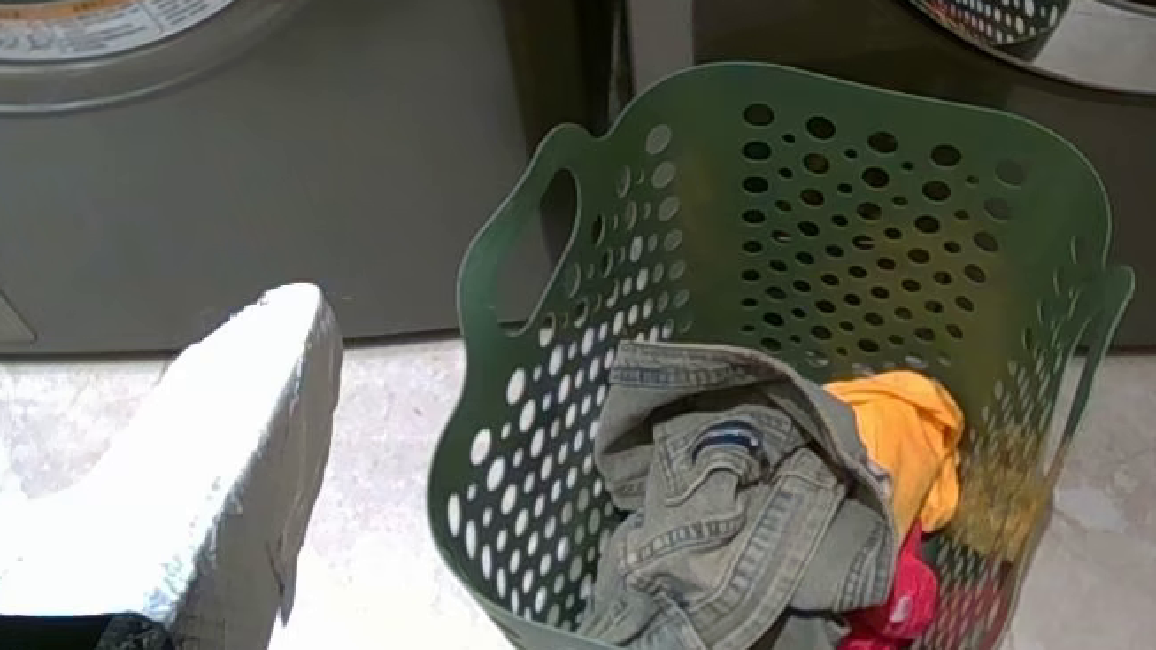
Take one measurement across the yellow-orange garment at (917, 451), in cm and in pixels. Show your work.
Actual size ~ 11.8 cm
Edge pixels: (882, 375), (949, 519)
Apparent size = sqrt((949 - 882)**2 + (519 - 375)**2) = 159 px
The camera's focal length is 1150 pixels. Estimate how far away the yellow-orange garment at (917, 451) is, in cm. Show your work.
Depth = focal length * actual size / apparent size = 1150 * 11.8 / 159 = 85.3 cm
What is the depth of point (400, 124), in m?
0.774
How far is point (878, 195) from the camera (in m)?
0.749
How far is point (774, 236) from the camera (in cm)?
81.3
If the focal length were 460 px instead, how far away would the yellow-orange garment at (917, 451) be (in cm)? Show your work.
Depth = focal length * actual size / apparent size = 460 * 11.8 / 159 = 34.1 cm
